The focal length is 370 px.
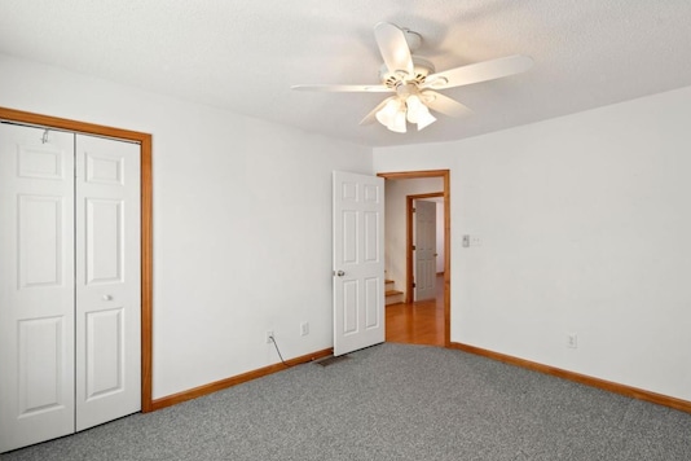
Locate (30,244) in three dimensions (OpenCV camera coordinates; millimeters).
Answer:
(-1946, 82, 2386)

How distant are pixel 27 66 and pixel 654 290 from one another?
4.61 metres

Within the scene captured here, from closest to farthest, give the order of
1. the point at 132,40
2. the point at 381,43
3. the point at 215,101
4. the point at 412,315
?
the point at 381,43, the point at 132,40, the point at 215,101, the point at 412,315

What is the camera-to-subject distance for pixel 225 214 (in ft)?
10.6

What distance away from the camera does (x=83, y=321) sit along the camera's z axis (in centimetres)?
258

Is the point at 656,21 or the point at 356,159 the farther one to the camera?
the point at 356,159

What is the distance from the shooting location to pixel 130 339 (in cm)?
277

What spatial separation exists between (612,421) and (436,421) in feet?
3.95

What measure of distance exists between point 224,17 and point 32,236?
5.97 ft

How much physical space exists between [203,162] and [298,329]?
6.01 feet

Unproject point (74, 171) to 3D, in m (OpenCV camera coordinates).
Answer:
(-1.79, -0.39, 2.53)

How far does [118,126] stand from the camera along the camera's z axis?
2701 millimetres

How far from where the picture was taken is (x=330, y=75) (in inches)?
95.9

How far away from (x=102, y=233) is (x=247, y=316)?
1327 mm

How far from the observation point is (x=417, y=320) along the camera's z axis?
5470mm

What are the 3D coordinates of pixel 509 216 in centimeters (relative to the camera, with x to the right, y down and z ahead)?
(168, -14, 371)

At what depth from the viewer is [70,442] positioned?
2440 millimetres

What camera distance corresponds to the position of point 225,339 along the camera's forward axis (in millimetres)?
3243

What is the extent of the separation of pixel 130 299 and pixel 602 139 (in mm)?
3951

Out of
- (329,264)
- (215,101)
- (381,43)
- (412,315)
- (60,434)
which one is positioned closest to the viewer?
(381,43)

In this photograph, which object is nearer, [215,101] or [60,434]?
[60,434]

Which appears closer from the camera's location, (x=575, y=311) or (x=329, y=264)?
(x=575, y=311)

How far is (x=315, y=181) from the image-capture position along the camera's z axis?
3915 millimetres
